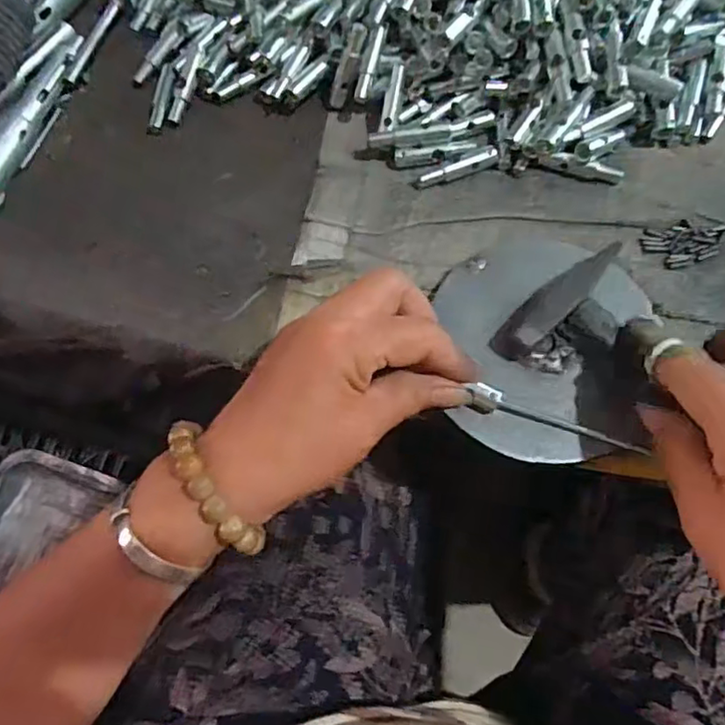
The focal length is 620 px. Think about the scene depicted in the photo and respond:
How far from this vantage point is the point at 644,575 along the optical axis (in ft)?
1.284

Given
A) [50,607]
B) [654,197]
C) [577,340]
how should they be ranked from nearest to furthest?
1. [50,607]
2. [577,340]
3. [654,197]

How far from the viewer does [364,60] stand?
1.266 feet

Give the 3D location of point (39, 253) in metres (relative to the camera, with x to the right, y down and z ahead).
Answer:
(-0.196, -0.066, 0.377)

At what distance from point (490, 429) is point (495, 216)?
0.443 feet

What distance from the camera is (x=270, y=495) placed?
0.270m

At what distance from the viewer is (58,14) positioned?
43.3 centimetres

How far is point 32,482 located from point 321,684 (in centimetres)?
45.0

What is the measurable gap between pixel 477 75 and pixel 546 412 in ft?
0.700

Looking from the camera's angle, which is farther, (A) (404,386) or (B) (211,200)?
(B) (211,200)

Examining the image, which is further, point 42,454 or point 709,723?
point 42,454

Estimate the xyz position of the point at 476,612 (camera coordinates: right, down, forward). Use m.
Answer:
(0.154, 0.339, 0.842)

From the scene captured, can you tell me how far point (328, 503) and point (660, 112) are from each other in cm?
31.9

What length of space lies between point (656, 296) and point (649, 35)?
0.498ft

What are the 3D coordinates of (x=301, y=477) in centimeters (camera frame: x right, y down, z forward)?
(-2.7, 5.1, 27.5)

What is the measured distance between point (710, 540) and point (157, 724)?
34.3 cm

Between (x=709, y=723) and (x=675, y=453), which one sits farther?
(x=709, y=723)

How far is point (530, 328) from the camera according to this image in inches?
12.27

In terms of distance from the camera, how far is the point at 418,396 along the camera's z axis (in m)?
0.302

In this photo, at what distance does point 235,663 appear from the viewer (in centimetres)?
39.0

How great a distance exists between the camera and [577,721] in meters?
0.390

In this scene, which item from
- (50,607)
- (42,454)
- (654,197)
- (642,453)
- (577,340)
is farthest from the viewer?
(42,454)

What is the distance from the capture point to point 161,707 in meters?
0.397
